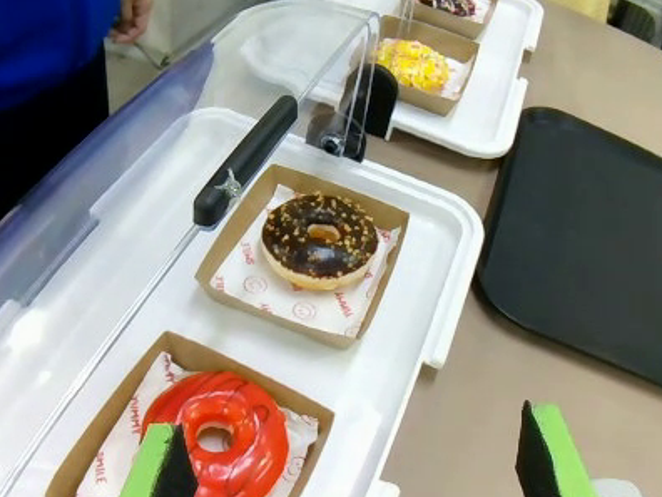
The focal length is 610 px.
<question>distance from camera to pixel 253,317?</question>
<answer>roughly 45.4 cm</answer>
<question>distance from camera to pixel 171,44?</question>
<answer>roughly 218.6 cm</answer>
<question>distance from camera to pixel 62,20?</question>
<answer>roughly 61.7 cm</answer>
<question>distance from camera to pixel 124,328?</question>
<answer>roughly 43.0 cm</answer>
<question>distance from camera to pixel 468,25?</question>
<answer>roughly 78.3 cm</answer>
